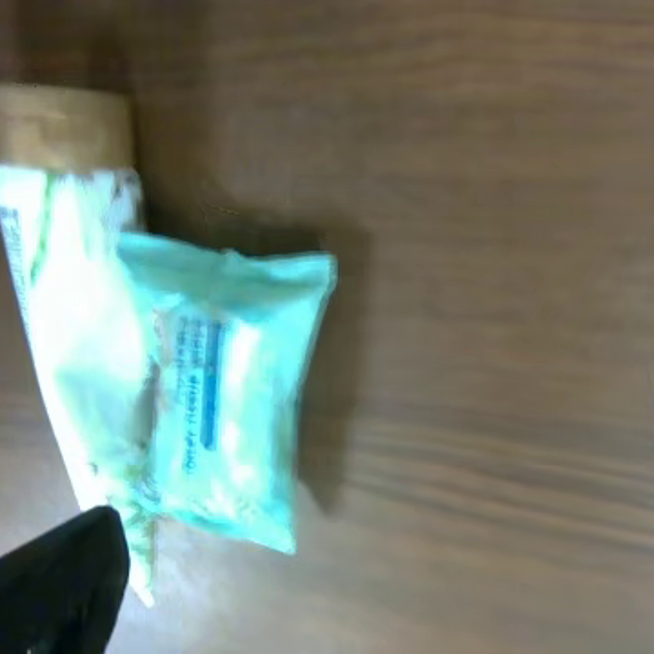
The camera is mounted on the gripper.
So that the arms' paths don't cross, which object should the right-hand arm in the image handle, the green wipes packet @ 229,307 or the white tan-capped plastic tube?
the green wipes packet

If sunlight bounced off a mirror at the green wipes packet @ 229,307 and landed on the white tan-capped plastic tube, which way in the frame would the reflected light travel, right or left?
left

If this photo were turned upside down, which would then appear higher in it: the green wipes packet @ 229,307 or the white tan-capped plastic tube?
the green wipes packet

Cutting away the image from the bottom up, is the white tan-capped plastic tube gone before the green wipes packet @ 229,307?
no

